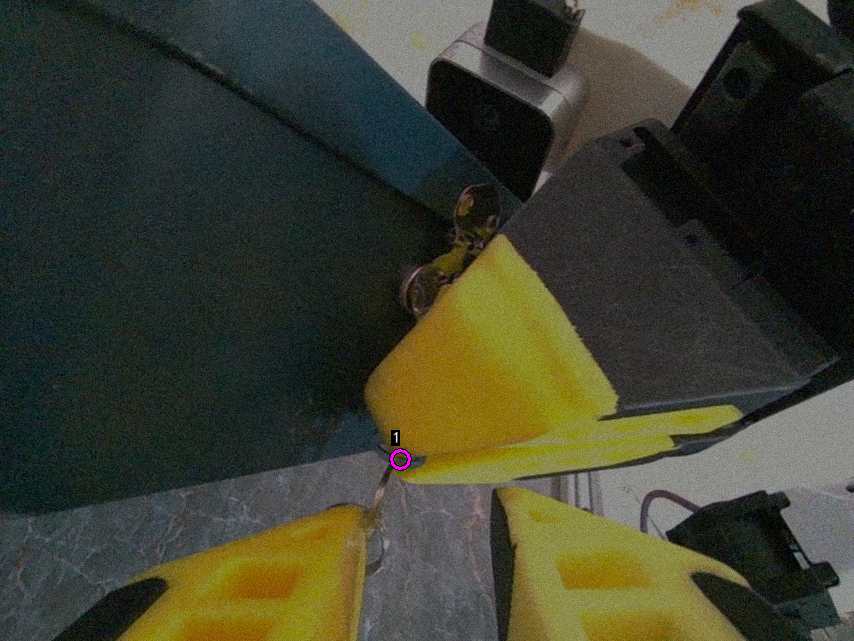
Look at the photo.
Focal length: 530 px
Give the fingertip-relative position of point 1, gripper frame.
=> left 0.2 in; up 0.2 in; forward 0.4 in
